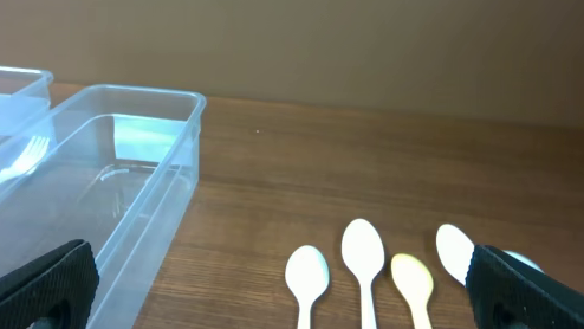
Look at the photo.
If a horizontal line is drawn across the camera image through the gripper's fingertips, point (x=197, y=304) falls below it.
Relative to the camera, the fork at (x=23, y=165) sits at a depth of 333 mm.
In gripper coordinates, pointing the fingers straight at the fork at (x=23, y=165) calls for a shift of 228 mm left and 103 mm down.
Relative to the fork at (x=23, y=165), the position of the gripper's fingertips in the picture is lower.
